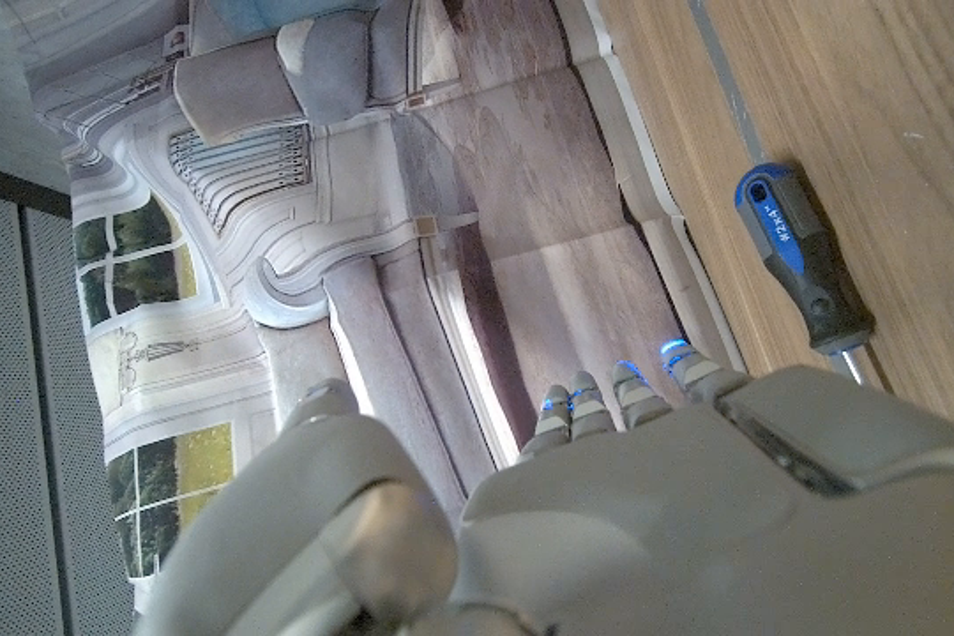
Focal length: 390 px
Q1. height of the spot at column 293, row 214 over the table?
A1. 41.7 centimeters.

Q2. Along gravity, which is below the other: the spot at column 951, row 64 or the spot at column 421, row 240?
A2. The spot at column 951, row 64.

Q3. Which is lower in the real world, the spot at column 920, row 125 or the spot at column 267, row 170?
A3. The spot at column 920, row 125.

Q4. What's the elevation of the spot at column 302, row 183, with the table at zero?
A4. 40.6 centimeters.

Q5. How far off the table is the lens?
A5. 15.7 centimeters.

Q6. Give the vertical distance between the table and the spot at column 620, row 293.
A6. 9.5 centimeters.

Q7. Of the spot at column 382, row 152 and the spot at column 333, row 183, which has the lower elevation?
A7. The spot at column 382, row 152.

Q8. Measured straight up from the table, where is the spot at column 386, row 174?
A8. 30.9 centimeters.

